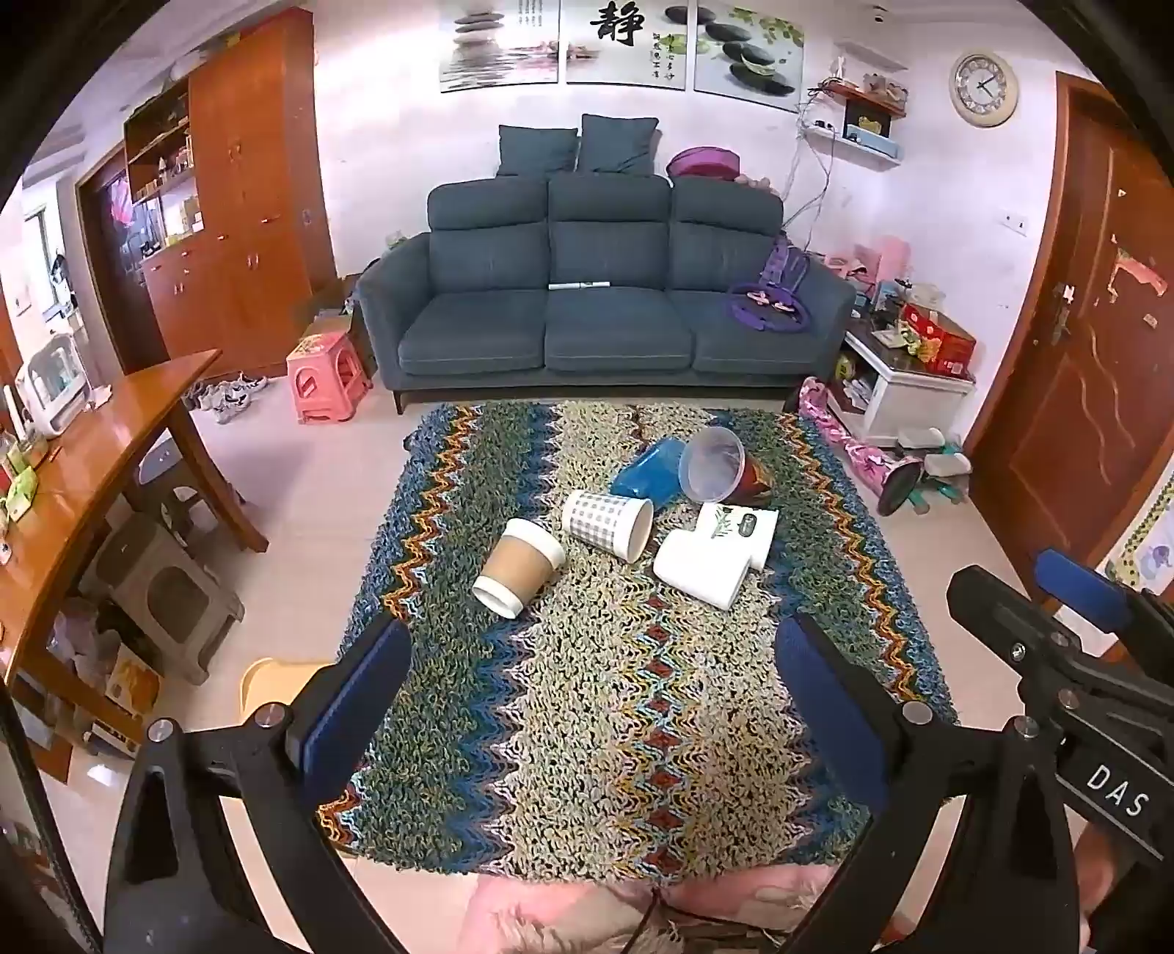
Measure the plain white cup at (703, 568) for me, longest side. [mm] Looks like 94 millimeters.
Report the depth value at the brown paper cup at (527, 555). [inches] Its depth is about 17.4 inches.
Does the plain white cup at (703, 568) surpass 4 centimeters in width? Yes.
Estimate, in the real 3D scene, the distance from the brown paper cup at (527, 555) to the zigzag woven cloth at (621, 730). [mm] Straight line: 193 millimeters.
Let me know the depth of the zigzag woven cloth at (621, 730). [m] About 0.369 meters from the camera.
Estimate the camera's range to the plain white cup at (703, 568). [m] Roughly 0.445 meters from the viewpoint.
